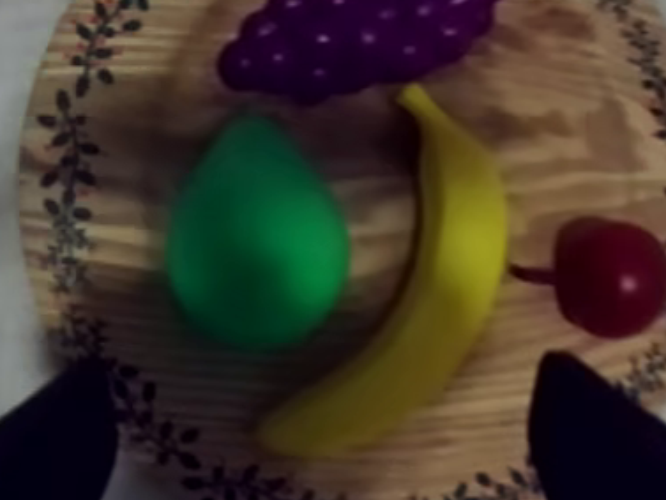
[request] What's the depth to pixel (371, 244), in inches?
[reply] The camera sees pixel (371, 244) at a depth of 10.4 in.
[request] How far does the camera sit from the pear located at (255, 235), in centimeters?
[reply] Seen from the camera, the pear located at (255, 235) lies at a depth of 20.5 cm.
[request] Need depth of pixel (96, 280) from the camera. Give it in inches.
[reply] Pixel (96, 280) has a depth from the camera of 9.4 in.
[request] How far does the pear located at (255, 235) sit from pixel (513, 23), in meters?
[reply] From pixel (513, 23) to the pear located at (255, 235) it is 0.157 m.
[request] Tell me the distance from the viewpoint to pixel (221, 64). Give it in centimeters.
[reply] Looking through the camera, pixel (221, 64) is about 24.3 cm away.
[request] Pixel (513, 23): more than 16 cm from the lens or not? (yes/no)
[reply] Yes.
